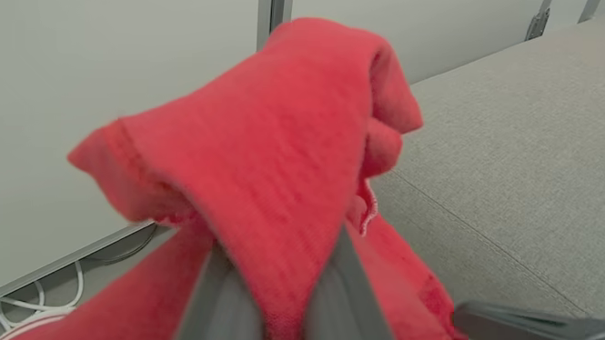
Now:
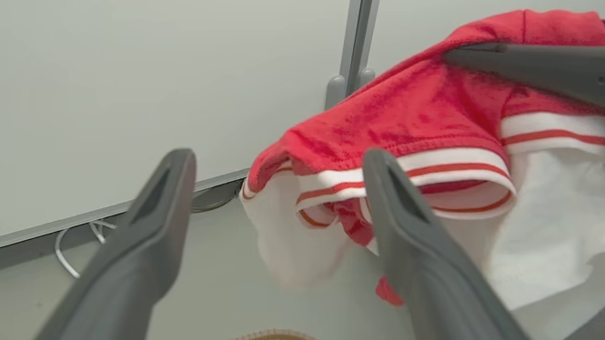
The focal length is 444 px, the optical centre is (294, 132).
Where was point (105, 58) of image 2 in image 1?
out of view
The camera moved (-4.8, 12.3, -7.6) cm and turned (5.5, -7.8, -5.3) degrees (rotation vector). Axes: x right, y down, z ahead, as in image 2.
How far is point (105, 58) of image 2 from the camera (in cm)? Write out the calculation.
In image 1: out of view, so can't triangulate
Depth ≈ 60.8 cm
